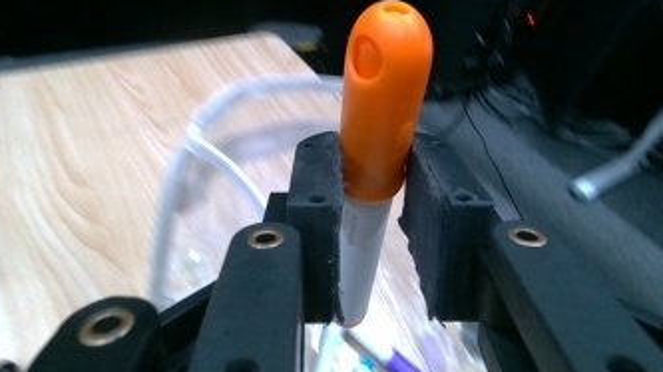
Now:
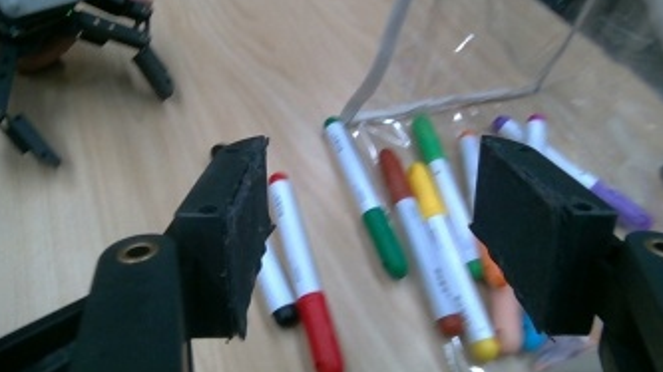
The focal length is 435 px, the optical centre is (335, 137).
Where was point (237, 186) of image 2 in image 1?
on the gripper
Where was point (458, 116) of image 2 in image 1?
hidden
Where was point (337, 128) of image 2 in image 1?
hidden
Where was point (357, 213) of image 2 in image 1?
out of view
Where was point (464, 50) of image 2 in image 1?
hidden
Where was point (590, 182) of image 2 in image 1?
[386, 351]
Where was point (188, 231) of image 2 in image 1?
on the gripper
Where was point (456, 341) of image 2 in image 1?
out of view
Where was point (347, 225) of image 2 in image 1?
out of view
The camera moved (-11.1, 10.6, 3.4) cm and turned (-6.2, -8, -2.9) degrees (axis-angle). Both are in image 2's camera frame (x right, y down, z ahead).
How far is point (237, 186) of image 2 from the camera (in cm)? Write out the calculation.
Same point in image 1: it moves with the camera, so can't triangulate
Estimated depth ≈ 7.9 cm
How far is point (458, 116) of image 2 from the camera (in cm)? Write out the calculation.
Same point in image 1: hidden, so can't triangulate
Estimated depth ≈ 38.0 cm
